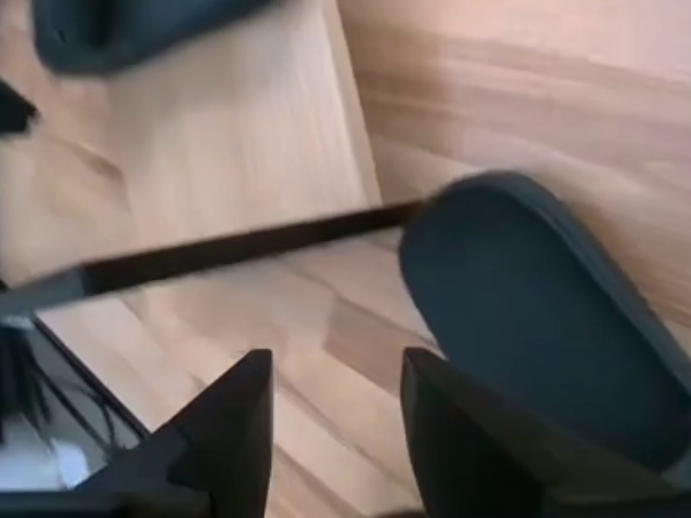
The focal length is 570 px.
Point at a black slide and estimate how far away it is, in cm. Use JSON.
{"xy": [543, 323], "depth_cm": 24.6}
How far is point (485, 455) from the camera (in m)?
0.070
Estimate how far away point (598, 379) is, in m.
0.234
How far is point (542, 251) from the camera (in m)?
0.233
